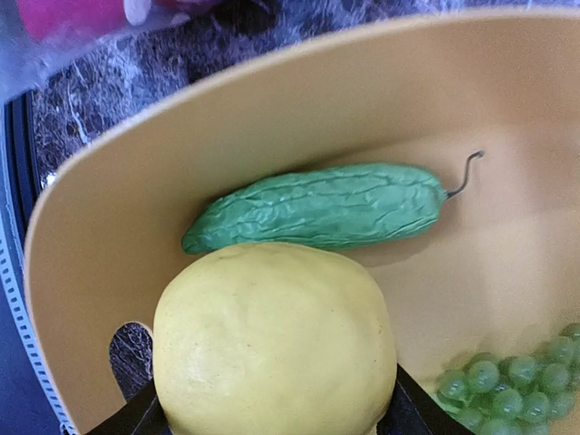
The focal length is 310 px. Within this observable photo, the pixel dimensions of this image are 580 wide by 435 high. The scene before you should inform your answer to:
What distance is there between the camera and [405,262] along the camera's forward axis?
0.165 m

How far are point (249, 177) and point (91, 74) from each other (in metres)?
0.190

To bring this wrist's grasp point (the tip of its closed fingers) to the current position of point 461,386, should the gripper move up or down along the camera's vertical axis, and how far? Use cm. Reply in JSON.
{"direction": "down", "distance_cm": 4.4}

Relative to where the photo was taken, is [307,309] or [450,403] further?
[450,403]

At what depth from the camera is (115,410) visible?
0.337 feet

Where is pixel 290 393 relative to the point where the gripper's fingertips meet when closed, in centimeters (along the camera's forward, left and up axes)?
(-3.6, -0.1, 1.5)

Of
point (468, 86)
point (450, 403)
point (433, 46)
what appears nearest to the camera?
point (433, 46)

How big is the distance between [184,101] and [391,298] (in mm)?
153

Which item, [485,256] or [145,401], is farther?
[485,256]

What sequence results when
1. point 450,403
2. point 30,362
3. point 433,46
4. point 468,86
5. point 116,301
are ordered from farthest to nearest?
point 30,362 > point 450,403 > point 116,301 > point 468,86 > point 433,46

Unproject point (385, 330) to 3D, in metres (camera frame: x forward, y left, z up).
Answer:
(0.075, -0.027, -0.029)

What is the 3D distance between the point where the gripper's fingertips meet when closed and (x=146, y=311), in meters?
0.077

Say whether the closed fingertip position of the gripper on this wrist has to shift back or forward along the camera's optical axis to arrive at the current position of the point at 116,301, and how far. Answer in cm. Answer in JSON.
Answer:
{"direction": "forward", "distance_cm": 2.4}

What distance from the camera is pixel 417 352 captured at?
16.6 centimetres

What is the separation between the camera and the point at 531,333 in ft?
0.487

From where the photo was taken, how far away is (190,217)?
0.504 feet

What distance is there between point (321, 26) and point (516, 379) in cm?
24.4

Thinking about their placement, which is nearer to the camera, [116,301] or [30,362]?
[116,301]

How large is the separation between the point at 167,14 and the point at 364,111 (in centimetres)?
11.6

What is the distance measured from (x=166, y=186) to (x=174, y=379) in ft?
0.234

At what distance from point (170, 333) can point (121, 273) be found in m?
0.068

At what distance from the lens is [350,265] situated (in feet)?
0.276

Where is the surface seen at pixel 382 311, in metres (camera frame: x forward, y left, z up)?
(0.079, -0.027, -0.025)

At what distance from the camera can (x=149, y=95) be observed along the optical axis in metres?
0.196

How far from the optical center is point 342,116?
9.4 cm

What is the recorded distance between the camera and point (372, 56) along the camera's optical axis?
0.200 feet

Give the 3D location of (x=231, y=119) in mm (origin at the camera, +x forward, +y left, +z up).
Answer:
(78, 13, 26)
